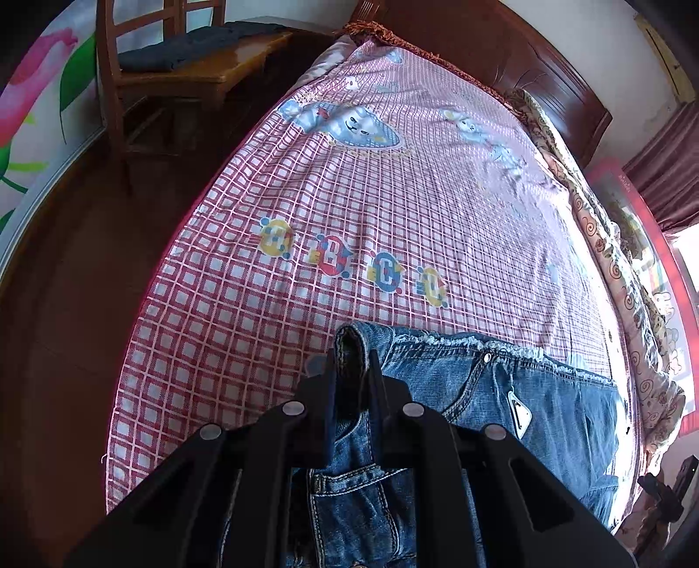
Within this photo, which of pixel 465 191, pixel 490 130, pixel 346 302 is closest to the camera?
pixel 346 302

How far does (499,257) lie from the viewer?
0.996ft

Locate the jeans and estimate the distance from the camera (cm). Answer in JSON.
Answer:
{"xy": [545, 419], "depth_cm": 20.2}

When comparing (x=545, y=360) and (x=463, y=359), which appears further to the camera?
(x=545, y=360)

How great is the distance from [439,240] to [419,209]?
1.60 inches

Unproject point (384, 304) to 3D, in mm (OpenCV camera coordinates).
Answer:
(27, 8, 203)

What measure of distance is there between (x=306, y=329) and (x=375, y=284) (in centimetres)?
6.8

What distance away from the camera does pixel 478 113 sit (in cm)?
62.3

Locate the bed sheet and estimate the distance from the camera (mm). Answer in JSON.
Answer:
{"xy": [393, 184], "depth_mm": 282}

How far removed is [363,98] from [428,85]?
377 millimetres

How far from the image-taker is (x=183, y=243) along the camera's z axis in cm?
15.7

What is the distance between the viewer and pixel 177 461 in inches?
2.05

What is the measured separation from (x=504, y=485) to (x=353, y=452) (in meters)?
0.101

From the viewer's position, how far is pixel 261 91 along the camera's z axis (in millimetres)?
679

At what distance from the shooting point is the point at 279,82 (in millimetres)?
725

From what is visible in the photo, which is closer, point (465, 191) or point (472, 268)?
point (472, 268)

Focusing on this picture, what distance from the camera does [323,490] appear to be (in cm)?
11.6

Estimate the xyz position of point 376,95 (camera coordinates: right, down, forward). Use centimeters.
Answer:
(5.3, -38.4, 41.7)

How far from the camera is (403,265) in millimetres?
232
